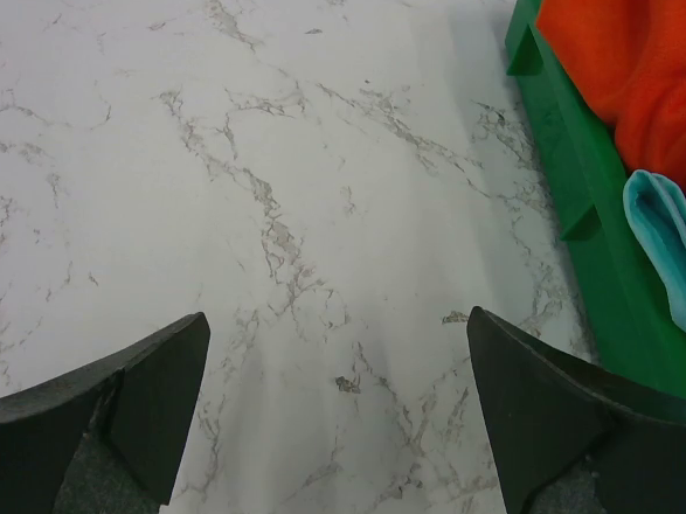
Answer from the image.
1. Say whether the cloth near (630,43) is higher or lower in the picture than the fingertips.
Higher
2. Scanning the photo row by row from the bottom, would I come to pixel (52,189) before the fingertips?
No
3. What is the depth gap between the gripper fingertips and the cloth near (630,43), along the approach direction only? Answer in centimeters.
Around 11.5 cm
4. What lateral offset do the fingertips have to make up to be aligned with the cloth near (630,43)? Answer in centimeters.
12.5 cm to the right
